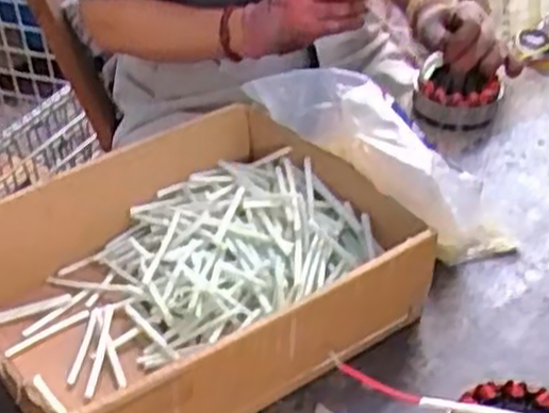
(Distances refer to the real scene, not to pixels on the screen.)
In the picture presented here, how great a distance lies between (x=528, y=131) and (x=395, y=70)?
1.335 ft

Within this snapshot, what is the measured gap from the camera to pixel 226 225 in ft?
2.277

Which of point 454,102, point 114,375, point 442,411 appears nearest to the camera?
point 442,411

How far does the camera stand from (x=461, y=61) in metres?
0.911

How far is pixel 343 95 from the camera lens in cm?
71.4

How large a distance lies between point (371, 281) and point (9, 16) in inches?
46.60

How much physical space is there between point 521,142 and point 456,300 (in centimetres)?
24.4

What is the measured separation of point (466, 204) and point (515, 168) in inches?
6.34

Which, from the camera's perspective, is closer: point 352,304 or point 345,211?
point 352,304

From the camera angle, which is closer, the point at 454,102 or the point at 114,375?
the point at 114,375

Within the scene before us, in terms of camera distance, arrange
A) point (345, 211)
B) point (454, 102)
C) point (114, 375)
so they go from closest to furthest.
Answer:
point (114, 375), point (345, 211), point (454, 102)

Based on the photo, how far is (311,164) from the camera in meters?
0.721

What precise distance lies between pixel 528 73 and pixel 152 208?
1.561 ft

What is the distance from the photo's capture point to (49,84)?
62.94 inches

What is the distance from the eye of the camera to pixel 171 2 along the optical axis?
3.359 feet

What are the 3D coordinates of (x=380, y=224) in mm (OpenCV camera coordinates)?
(83, 15, 668)

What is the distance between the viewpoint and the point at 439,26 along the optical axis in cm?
93.8

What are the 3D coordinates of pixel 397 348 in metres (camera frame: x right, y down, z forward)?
(0.096, 0.112, 0.652)

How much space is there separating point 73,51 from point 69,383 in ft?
2.474

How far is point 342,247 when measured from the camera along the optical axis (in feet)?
2.220

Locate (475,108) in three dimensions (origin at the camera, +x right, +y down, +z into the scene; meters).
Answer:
(0.200, -0.097, 0.869)

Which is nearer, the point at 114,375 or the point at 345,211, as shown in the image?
the point at 114,375

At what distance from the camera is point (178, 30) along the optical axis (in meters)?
1.026
